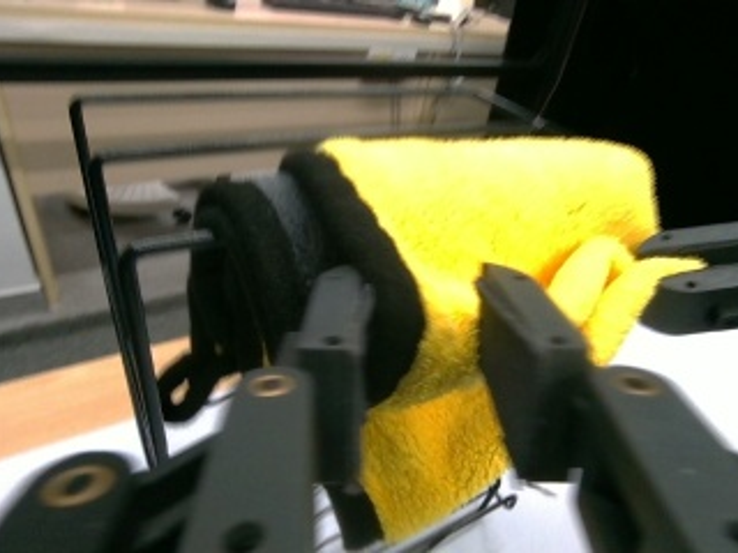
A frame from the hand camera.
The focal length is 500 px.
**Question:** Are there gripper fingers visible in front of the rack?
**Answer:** Yes, dark gripper fingers are visible in front of the rack.

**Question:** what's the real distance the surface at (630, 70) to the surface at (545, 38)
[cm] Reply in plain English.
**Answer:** Roughly 29 cm.

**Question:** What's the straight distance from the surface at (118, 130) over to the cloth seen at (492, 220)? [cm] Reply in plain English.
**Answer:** Close to 132 cm.

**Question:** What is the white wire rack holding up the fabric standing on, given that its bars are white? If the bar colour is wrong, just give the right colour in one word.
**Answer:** Black

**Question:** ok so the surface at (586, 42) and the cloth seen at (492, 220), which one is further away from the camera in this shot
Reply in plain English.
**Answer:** The surface at (586, 42) is more distant.

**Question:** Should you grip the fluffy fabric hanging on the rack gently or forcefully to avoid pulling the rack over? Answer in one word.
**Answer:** Gently

